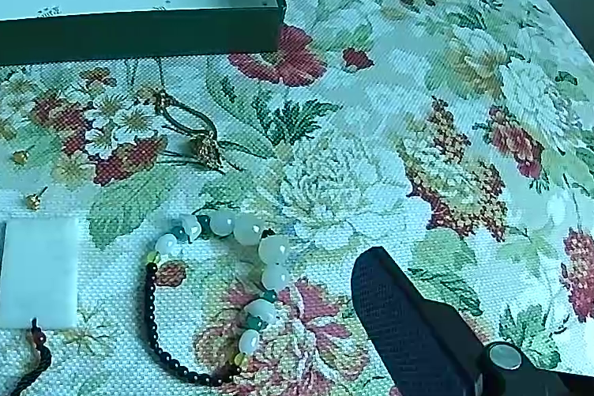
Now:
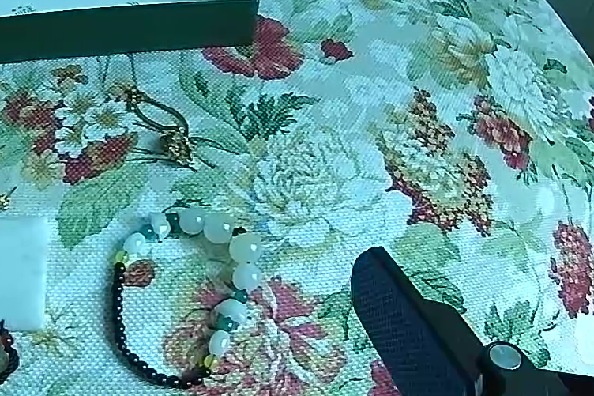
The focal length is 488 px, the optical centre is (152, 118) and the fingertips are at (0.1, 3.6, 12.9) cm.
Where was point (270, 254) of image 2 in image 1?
[297, 256]
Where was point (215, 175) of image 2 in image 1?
[243, 179]
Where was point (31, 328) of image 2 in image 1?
[62, 327]
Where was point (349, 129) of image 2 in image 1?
[371, 136]
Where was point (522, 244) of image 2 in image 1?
[534, 250]
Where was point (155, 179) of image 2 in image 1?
[184, 181]
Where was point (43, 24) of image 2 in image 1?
[69, 27]
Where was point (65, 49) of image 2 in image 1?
[92, 51]
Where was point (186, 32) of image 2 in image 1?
[211, 37]
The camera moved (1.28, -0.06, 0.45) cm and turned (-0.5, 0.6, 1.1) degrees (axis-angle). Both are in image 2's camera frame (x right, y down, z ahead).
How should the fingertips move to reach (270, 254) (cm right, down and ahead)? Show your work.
Same point in image 1: (297, 256)
Lens distortion: too large to triangulate
Depth ≈ 20.7 cm
Right of the camera ≈ 5.3 cm
Down from the camera ≈ 6.1 cm
From the fingertips = (right, down, depth) − fingertips = (5.3, 6.1, 20.7) − (0.1, 3.6, 12.9) = (5.2, 2.5, 7.8) cm
Would the fingertips close on that exact spot? no
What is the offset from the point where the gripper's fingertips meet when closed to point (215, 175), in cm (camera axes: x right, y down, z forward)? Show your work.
Same point in image 1: (243, 179)
Lens distortion: small
Without the rotation = (243, 179) rotated by (0.5, -0.6, -1.1) degrees = (239, 173)
Shift in x = 239 − 215 = 24 px
Pixels from centre = 239 − 152 = 87 px
Depth = (focal length × move right − pixels from centre × move ahead) / shift = (488 × 1.28 − 87 × 0.45) / 24 = (624.64 − 39.15) / 24 = 585.49 / 24 = 24.4 cm
Right of the camera = (x − centre x) × depth / focal length = (215 − 152) × 24.4 / 488 = 3.1 cm
Down from the camera = (y − centre y) × depth / focal length = (175 − 118) × 24.4 / 488 = 2.9 cm
From the fingertips = (right, down, depth) − fingertips = (3.1, 2.9, 24.4) − (0.1, 3.6, 12.9) = (3.0, -0.7, 11.5) cm
Would the fingertips close on that exact spot? no
